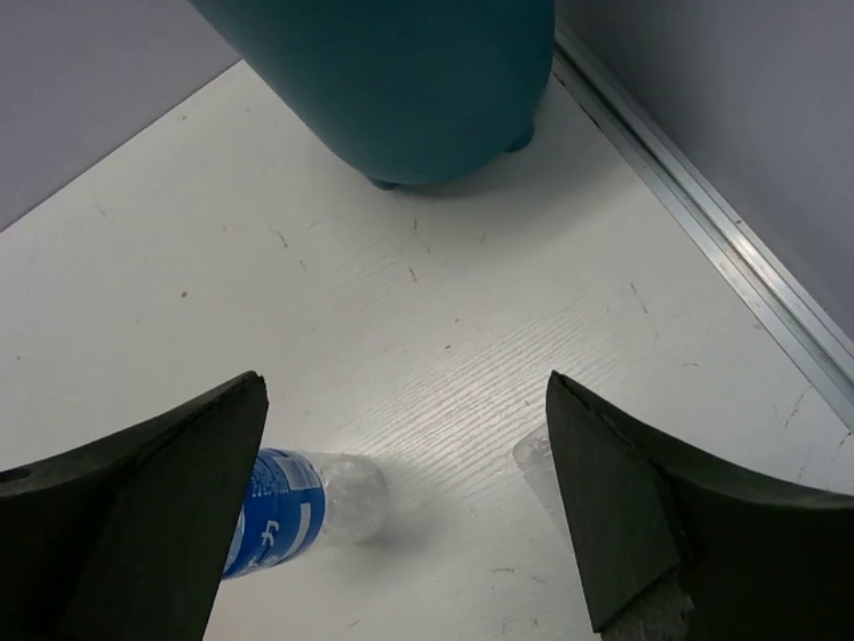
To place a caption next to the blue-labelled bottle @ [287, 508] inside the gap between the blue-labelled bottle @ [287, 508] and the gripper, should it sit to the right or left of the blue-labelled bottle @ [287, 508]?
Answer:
right
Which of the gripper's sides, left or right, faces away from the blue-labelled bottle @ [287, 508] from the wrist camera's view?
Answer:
right
